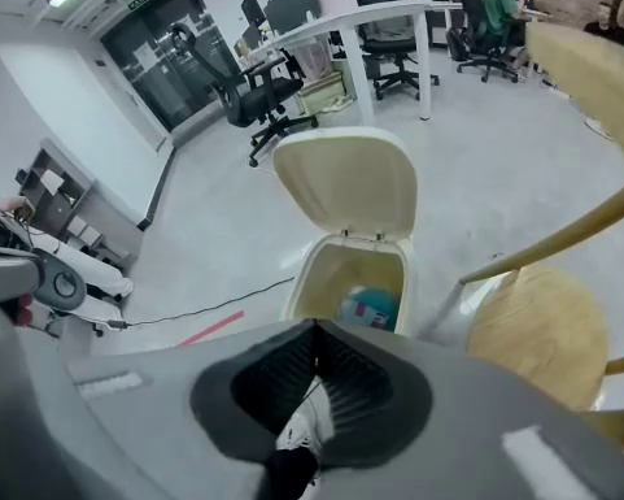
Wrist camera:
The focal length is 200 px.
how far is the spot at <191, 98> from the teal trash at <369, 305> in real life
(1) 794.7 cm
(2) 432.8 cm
(2)
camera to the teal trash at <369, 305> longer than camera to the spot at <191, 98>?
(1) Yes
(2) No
(2)
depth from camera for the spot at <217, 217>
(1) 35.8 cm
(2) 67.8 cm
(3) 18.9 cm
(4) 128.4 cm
(4)
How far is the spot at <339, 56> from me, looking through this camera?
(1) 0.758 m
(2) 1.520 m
(2)
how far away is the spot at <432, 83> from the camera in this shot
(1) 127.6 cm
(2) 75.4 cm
(1)
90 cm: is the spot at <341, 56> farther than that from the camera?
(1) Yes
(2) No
(1)
